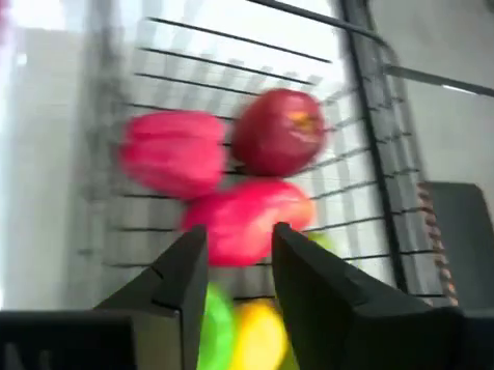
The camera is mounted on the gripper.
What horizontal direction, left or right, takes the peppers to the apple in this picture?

Right.

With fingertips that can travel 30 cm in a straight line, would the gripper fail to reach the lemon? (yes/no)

No.

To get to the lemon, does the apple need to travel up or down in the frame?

Down.

